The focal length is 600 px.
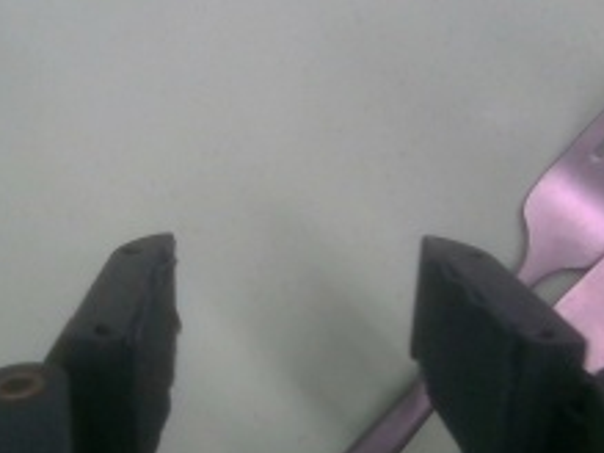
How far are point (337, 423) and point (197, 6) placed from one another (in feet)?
0.37

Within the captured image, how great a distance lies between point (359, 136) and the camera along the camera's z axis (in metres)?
0.15

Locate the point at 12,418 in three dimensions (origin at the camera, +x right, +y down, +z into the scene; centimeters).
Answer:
(-3.0, 2.0, 5.9)

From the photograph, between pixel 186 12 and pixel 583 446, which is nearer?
pixel 583 446

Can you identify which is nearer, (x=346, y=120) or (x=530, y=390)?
(x=530, y=390)

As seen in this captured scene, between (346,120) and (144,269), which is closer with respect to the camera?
(144,269)

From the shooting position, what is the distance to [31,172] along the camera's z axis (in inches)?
6.02

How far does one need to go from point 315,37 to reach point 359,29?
11 mm

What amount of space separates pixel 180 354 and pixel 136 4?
0.10m

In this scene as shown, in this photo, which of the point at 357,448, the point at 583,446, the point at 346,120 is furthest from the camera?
the point at 346,120

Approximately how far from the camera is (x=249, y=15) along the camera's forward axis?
16.1 centimetres

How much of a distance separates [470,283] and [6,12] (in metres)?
0.15

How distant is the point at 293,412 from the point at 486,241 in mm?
59

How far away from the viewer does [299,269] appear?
0.14 m

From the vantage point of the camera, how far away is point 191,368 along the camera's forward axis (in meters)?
0.14

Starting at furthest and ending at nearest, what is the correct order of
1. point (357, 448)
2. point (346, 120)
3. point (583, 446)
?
point (346, 120), point (357, 448), point (583, 446)

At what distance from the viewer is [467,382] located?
8.5 cm

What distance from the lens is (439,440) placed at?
131mm

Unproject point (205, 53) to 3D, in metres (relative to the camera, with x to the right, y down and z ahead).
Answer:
(-0.026, -0.046, 0.159)

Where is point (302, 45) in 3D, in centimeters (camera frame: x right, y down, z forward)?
(0.0, -4.7, 15.8)

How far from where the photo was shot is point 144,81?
15.8 cm

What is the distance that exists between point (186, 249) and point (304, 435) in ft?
0.17

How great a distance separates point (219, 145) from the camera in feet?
0.50
